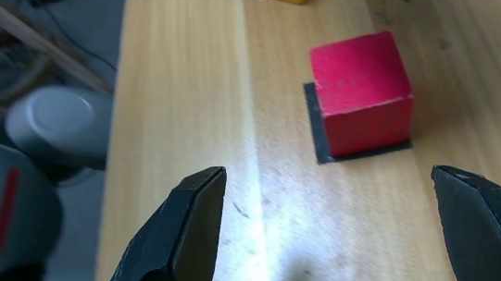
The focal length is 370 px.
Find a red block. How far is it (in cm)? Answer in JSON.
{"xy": [365, 93], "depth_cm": 16.0}
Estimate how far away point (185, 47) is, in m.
0.248
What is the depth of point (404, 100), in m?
0.157
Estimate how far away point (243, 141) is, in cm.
20.6
